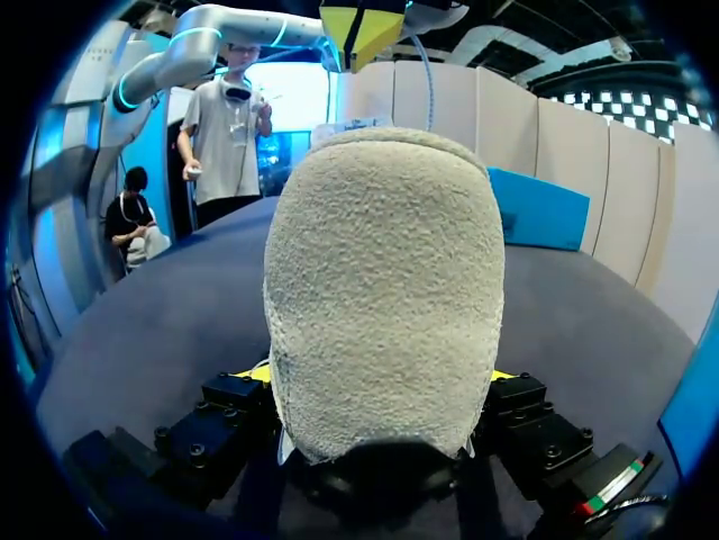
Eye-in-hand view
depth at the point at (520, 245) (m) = 0.41
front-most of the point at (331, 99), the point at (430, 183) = point at (430, 183)
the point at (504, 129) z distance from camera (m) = 1.49
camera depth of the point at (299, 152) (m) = 1.85
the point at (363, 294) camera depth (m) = 0.06
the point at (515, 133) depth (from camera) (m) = 1.51
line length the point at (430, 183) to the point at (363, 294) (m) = 0.03
